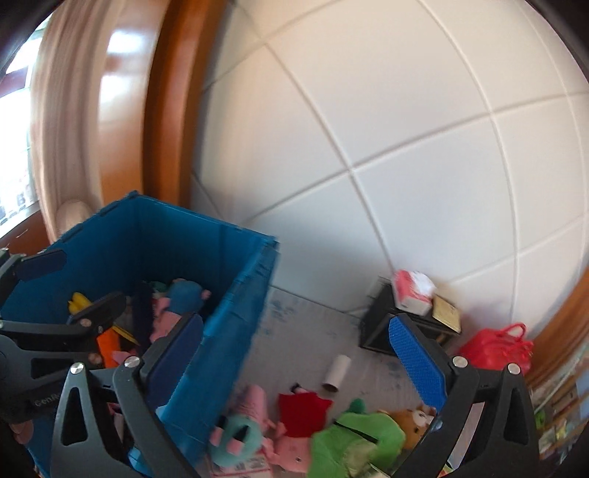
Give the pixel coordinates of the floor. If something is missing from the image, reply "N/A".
x=306, y=331
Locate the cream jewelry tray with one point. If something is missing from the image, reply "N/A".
N/A
